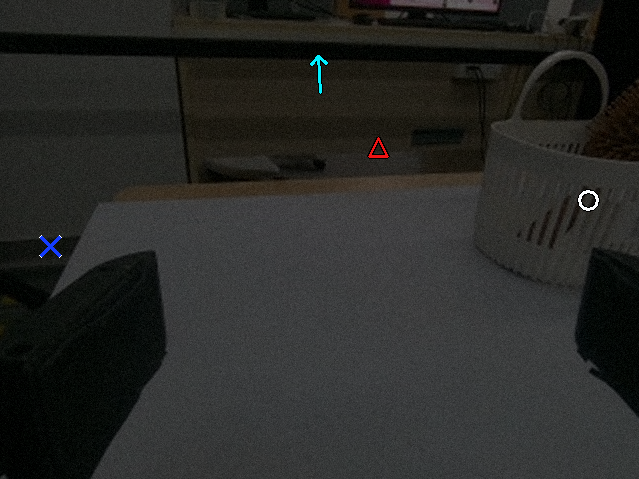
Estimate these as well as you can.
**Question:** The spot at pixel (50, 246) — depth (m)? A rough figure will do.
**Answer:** Approx. 1.4 m.

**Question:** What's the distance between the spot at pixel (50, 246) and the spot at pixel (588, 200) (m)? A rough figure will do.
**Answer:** Approx. 1.6 m.

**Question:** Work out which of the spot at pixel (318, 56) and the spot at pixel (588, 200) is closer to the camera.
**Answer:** The spot at pixel (588, 200).

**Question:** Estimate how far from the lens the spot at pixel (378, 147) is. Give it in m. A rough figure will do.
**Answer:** Approx. 1.6 m.

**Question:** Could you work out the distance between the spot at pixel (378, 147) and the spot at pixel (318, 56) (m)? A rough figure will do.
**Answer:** Approx. 0.6 m.

